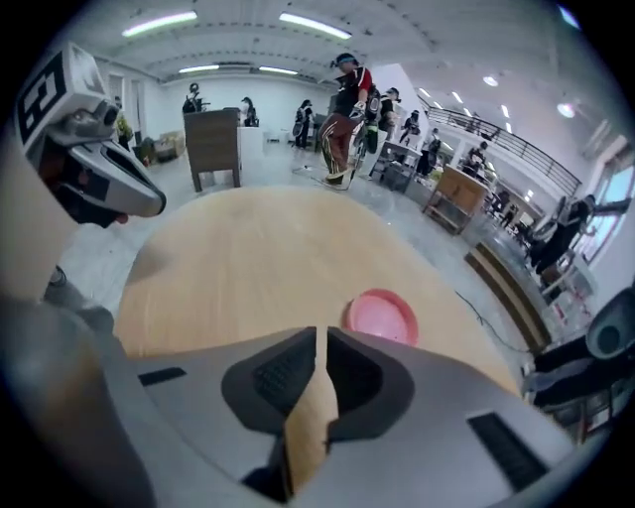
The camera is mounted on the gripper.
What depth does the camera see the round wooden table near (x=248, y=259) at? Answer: Approximately 7.5 inches.
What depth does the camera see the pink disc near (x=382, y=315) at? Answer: Approximately 6.3 inches.
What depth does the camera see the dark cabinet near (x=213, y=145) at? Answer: Approximately 37.5 inches.
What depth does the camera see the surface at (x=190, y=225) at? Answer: Approximately 8.5 inches.
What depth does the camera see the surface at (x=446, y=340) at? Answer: Approximately 5.9 inches.
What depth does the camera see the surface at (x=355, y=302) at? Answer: Approximately 6.5 inches.
